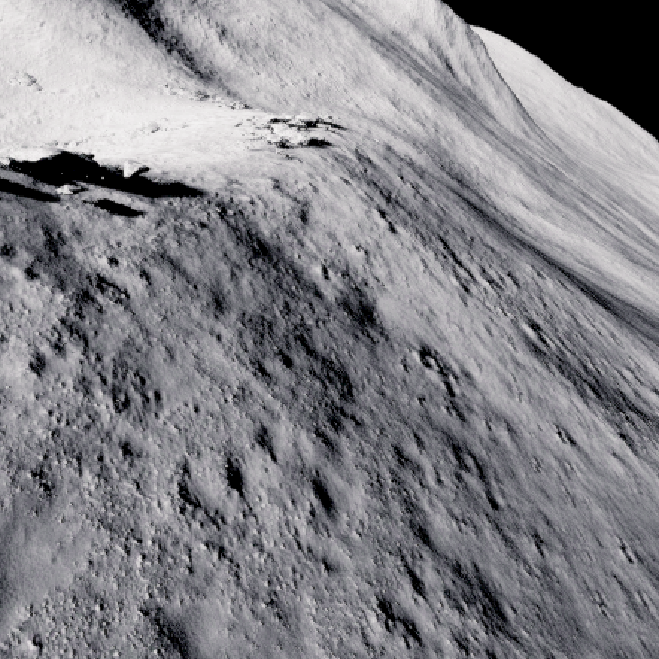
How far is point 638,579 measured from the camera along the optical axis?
44.2 feet

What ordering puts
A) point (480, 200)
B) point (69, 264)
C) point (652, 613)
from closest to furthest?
1. point (69, 264)
2. point (652, 613)
3. point (480, 200)

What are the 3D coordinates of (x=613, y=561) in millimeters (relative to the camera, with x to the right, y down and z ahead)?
(7700, 6418, 13468)

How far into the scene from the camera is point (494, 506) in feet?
40.6

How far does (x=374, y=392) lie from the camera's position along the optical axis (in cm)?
1325

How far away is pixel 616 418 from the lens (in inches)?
870

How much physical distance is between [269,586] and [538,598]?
268 inches

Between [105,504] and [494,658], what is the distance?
769 cm

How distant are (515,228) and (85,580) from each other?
76486 millimetres

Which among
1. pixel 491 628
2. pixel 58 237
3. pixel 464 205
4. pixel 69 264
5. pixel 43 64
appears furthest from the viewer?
pixel 43 64

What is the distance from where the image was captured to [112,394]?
27.6 ft

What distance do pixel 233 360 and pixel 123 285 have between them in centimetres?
315

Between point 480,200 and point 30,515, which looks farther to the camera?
point 480,200

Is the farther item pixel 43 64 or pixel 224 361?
pixel 43 64

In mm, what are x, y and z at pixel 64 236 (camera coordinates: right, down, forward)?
(-6847, -2378, 11882)

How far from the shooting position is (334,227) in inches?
826

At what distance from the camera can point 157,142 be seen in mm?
37578

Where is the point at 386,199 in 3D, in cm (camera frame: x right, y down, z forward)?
(306, -725, 2857)

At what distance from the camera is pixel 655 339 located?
138ft

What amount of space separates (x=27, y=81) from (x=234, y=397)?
5982cm

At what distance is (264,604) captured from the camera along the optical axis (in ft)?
23.2

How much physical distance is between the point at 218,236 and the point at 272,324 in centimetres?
393

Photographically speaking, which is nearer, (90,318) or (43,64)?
(90,318)
